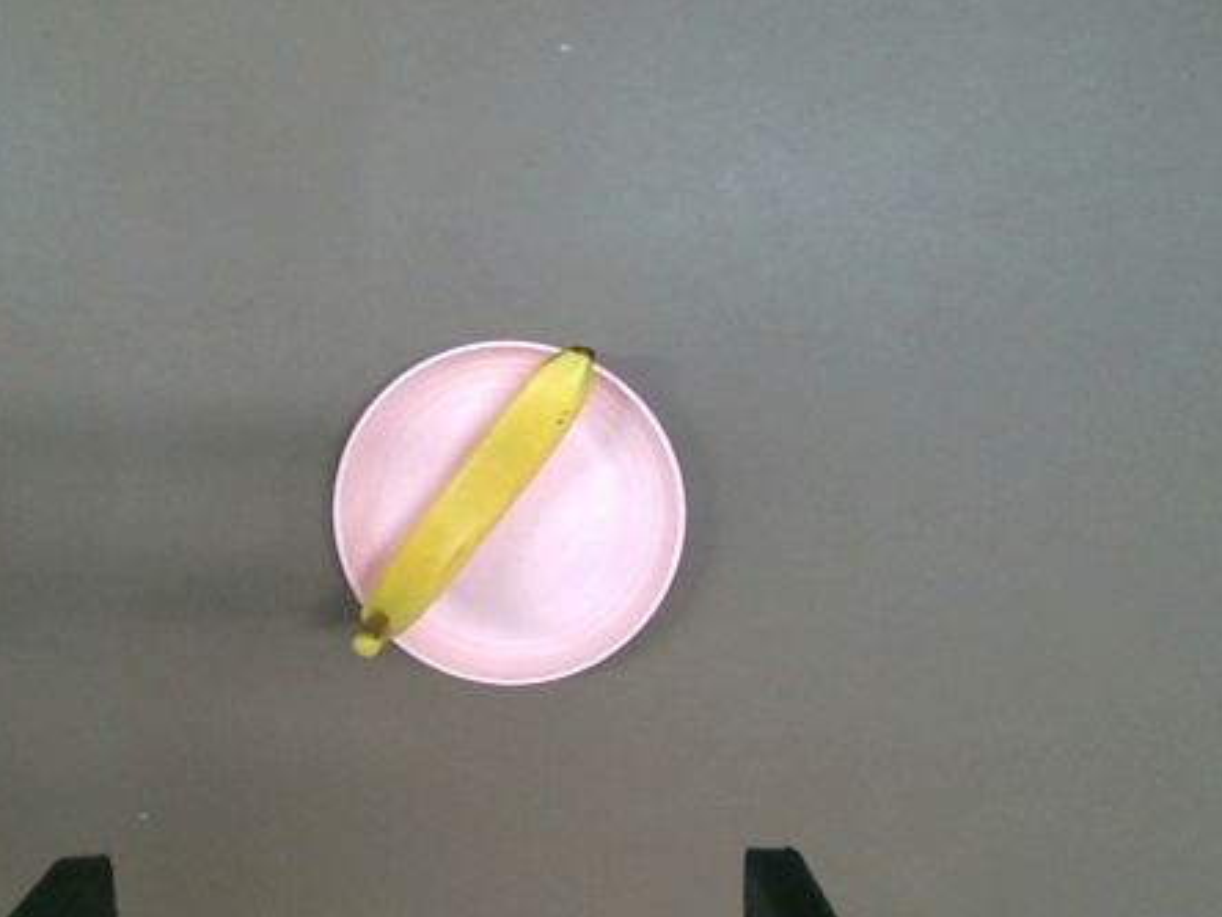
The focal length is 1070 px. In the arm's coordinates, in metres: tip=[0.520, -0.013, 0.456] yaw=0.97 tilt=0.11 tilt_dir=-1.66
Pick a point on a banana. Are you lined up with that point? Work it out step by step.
Banana: at (510, 452)
Going straight down, the gripper lands at: (547, 461)
Gap right in the picture ≈ -0.020 m
Gap up in the picture ≈ 0.006 m
Picture right, in the arm's axes = (cos(yaw), sin(yaw)) = (cos(0.97), sin(0.97)) = (0.565, 0.825)
Picture up, in the arm's axes = (-sin(yaw), cos(yaw)) = (-0.825, 0.565)
Move = gap right · picture right + gap up · picture up = -0.020 · (0.565, 0.825) + 0.006 · (-0.825, 0.565) = (-0.016, -0.013) m
Target = tip + move = (0.520, -0.013) + (-0.016, -0.013) = (0.504, -0.026) m
Length of the move = √((-0.016)² + (-0.013)²) = 0.021 m
Lined up (within 0.02 m)? 0.021 ≥ 0.02, so no
